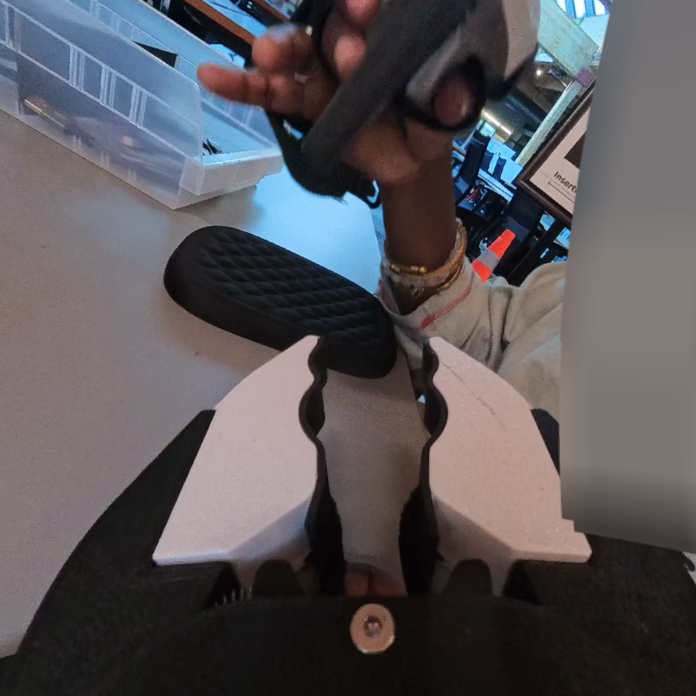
### between the spot at column 88, row 238 and the spot at column 392, row 173 which is further from camera
The spot at column 88, row 238.

### between the spot at column 122, row 40 and the grey table seen at column 48, row 358 which is further from camera
The spot at column 122, row 40.

### between the spot at column 572, row 36 and the spot at column 393, row 278 which is further from camera
The spot at column 572, row 36.

### between the spot at column 174, row 252 and the spot at column 225, row 128 which is further from camera
The spot at column 225, row 128.

